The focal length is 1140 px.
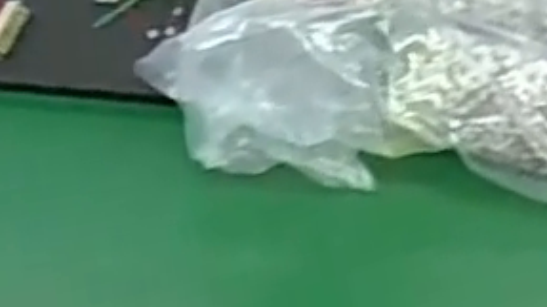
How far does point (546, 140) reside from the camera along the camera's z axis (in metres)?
0.68

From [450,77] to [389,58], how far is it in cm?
5.4

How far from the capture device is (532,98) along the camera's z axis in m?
0.69

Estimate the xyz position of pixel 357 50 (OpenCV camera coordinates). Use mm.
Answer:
(50, -61, 674)

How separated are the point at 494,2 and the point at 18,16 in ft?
1.05

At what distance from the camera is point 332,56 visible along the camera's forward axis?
66.9 centimetres

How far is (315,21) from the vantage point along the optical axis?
2.219 ft

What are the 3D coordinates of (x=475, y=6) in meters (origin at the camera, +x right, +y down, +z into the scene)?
(0.134, -0.097, 0.752)

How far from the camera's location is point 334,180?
0.70 metres

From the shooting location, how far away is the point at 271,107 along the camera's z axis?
2.391 feet

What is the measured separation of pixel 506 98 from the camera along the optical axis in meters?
0.69

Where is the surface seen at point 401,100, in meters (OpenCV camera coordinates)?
(0.076, -0.032, 0.672)

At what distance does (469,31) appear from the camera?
2.377 feet

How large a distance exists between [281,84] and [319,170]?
0.230 ft

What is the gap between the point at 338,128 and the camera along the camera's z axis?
705 millimetres
